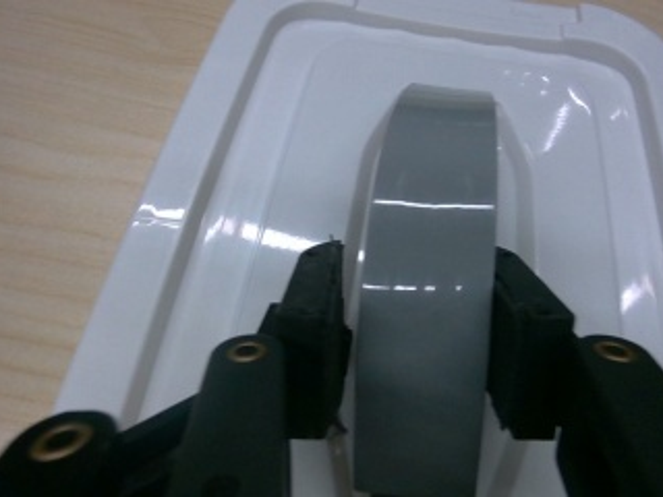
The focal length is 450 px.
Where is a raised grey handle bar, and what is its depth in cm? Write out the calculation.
Location: (436, 249)
Edges: (361, 288), (489, 295)
Apparent size = √((489 - 361)² + (295 - 288)²) = 128 px
Real size ≈ 2.2 cm
Depth = focal length · real size / apparent size = 450 · 2.2 / 128 = 7.7 cm
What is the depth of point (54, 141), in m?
0.150
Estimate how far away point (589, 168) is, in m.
0.147
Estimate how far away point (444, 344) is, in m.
0.078
